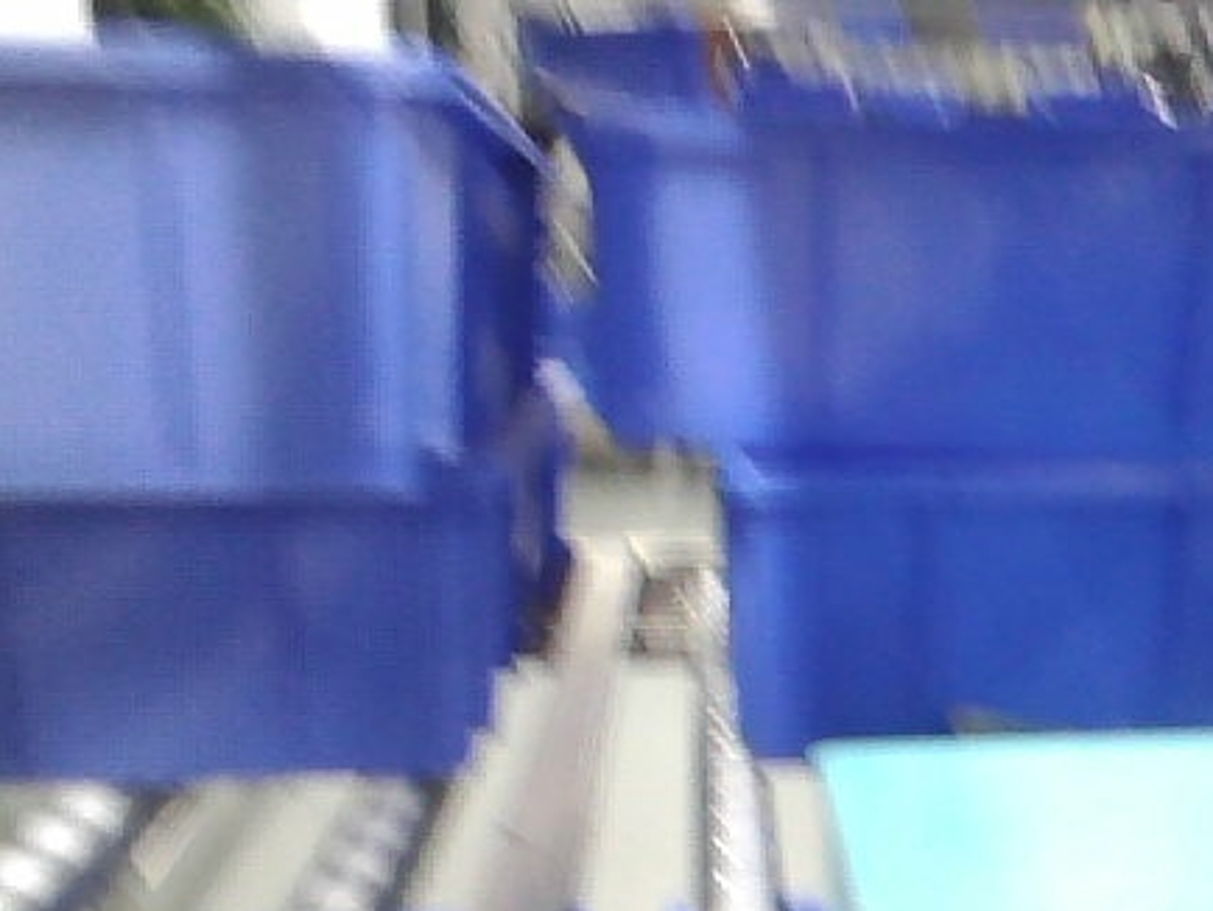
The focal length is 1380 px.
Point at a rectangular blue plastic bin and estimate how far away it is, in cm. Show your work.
Pixel: (909, 602)
Opposite edges: (1039, 470), (1039, 725)
Size in pixels = 725 - 470 = 255 px
Physical size ≈ 14.0 cm
Depth = focal length × physical size / size in pixels = 1380 × 14.0 / 255 = 75.8 cm
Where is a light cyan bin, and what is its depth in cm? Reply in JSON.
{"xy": [1077, 909], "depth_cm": 52.8}
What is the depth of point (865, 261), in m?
0.66
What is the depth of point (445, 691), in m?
0.71
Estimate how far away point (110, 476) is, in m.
0.59
